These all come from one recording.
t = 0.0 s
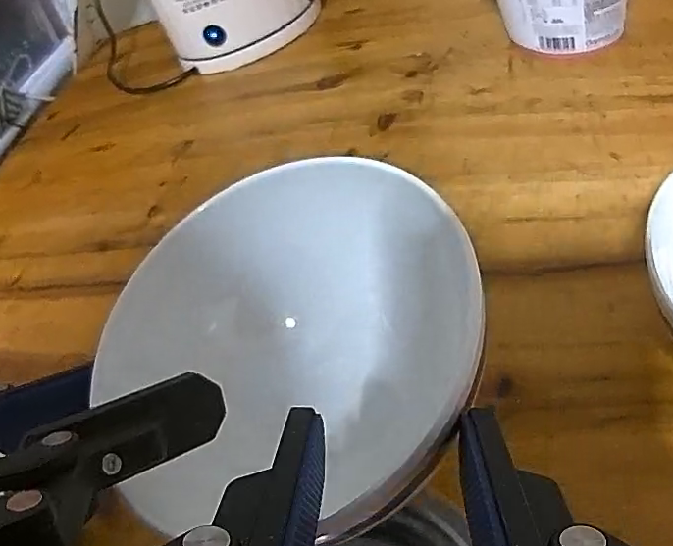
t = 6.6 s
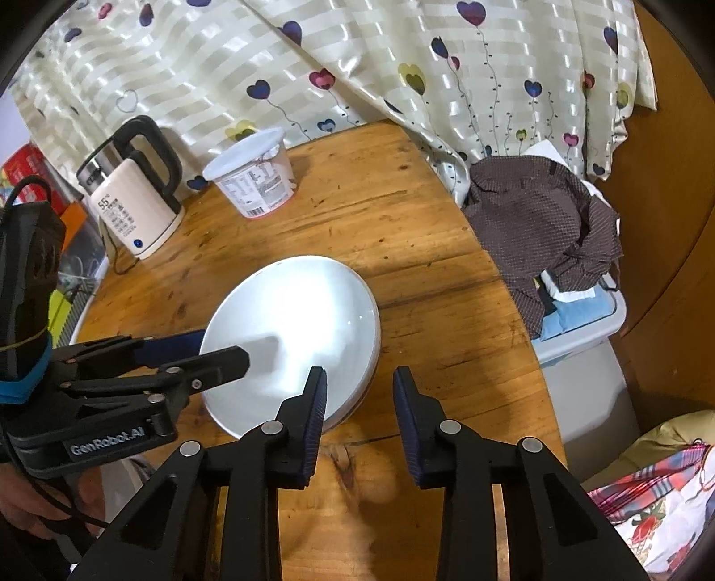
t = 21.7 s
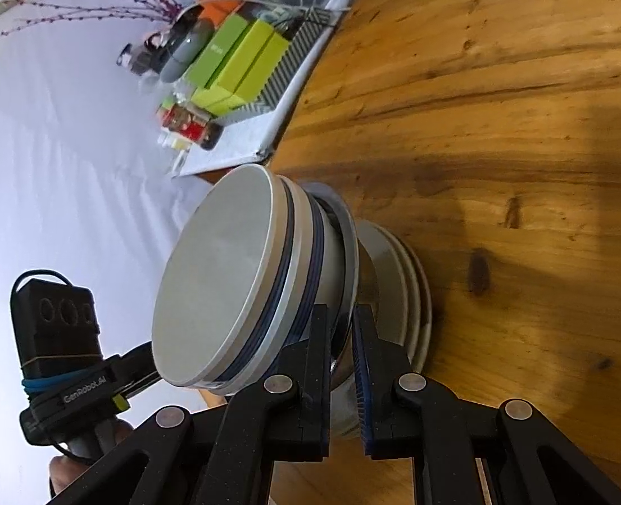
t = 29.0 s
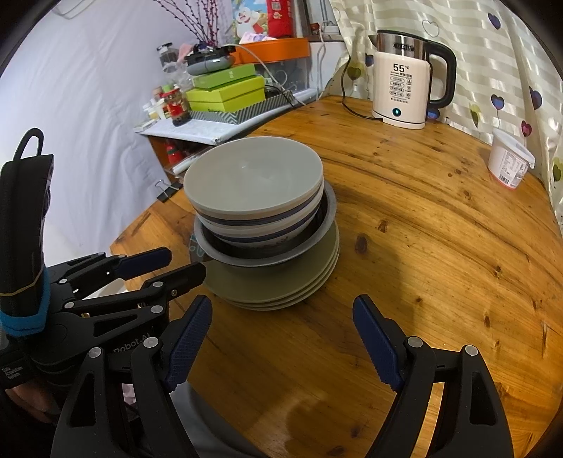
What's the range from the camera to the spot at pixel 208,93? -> Roughly 48.1 cm.
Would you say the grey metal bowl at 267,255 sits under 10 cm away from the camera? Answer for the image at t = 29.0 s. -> No.
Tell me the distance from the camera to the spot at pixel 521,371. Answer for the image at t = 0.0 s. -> Around 24.1 cm.
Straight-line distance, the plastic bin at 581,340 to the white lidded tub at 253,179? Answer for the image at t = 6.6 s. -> My estimate is 64.6 cm.
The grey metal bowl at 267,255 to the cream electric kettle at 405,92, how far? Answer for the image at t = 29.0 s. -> It's about 46.6 cm.
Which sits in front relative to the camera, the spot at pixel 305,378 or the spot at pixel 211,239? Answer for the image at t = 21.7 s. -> The spot at pixel 305,378 is nearer.
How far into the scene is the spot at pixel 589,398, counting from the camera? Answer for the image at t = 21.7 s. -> 10.3 cm.
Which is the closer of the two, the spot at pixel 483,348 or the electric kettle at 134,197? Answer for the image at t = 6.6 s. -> The spot at pixel 483,348, by the look of it.
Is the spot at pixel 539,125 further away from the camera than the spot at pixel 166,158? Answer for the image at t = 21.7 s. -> No.
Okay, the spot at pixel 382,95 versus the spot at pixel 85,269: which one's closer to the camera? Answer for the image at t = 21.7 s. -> I'd say the spot at pixel 382,95.
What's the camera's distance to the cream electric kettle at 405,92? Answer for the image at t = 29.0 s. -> I'd estimate 33.0 cm.
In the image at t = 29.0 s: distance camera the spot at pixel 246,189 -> That's 18.0 cm.
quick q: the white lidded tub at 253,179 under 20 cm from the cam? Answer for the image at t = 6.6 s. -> No.
